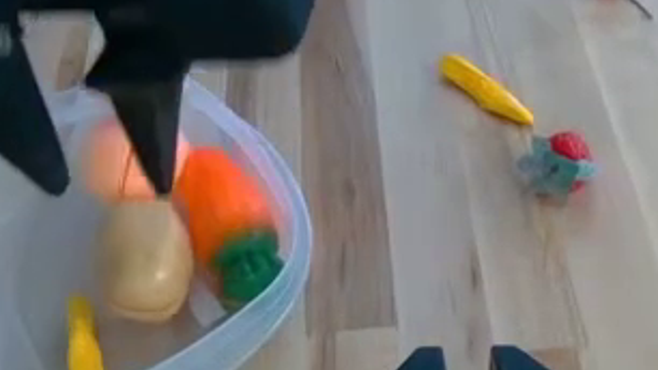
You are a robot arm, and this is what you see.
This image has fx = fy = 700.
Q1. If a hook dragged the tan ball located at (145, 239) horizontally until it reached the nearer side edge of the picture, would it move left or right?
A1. left

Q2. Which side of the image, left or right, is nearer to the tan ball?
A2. left

